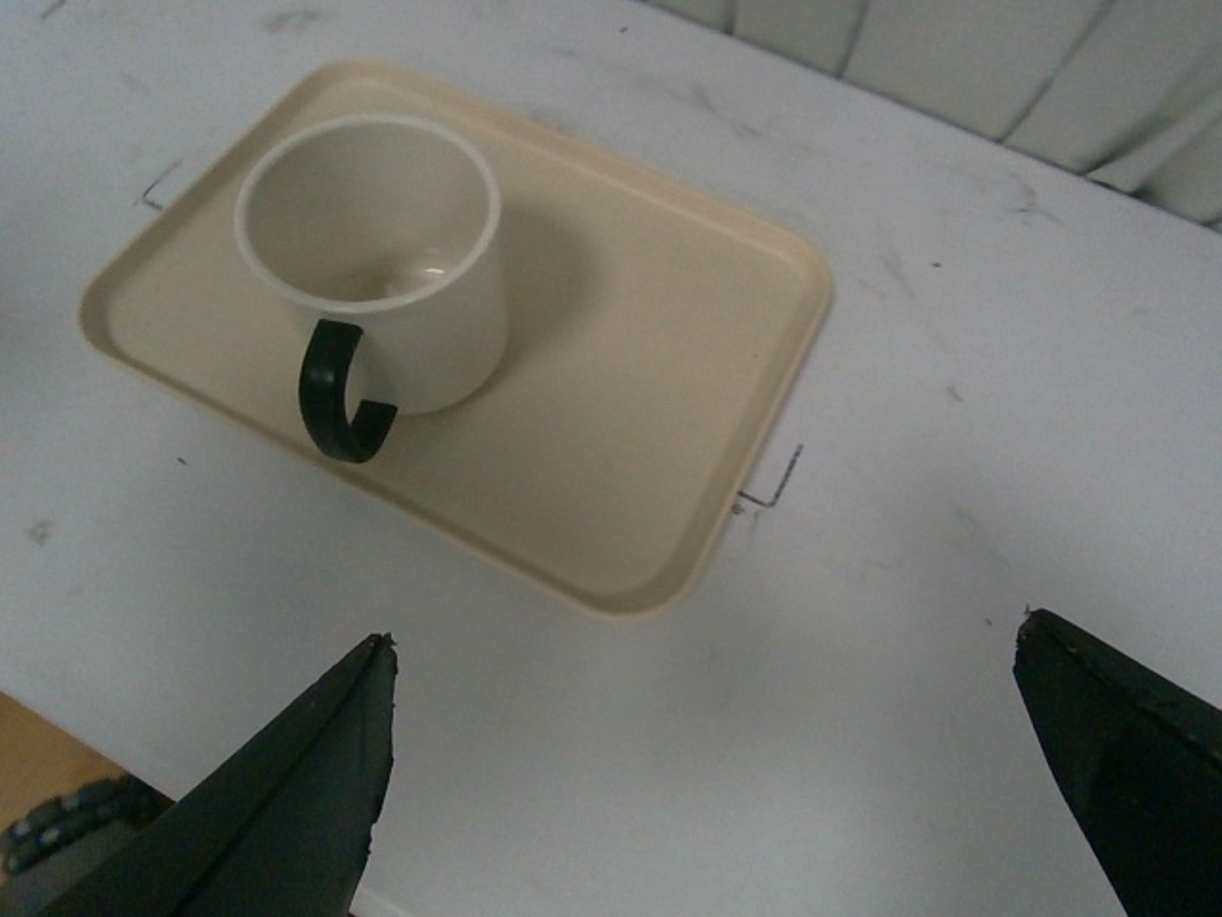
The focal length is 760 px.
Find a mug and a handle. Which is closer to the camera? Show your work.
Mug: pixel (367, 211), depth ≈ 32.1 cm
Handle: pixel (346, 440), depth ≈ 28.1 cm
Depths: 28.1 < 32.1
Closer to the camera: handle
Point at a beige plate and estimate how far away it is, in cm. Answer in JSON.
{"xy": [669, 310], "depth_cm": 37.5}
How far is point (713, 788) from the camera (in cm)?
28.6
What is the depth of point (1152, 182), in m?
0.419
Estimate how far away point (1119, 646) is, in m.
0.322
